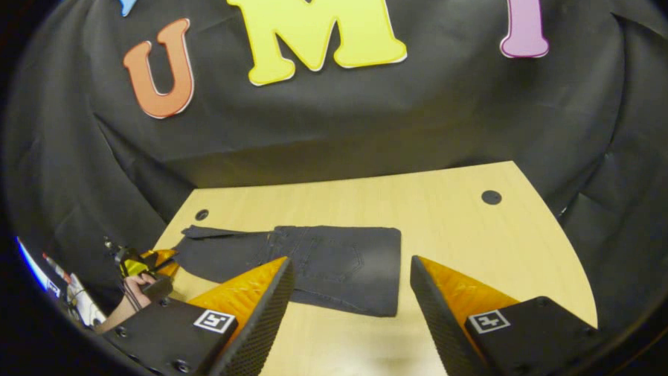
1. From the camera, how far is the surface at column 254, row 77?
The distance between the lens and the surface at column 254, row 77 is 489 mm.
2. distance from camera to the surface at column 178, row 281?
As far as I can tell, the surface at column 178, row 281 is 479 mm from the camera.
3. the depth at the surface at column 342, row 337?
The depth of the surface at column 342, row 337 is 340 mm.
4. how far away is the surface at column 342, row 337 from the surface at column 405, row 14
In the real scene, the surface at column 405, row 14 and the surface at column 342, row 337 are separated by 686 mm, point to point.
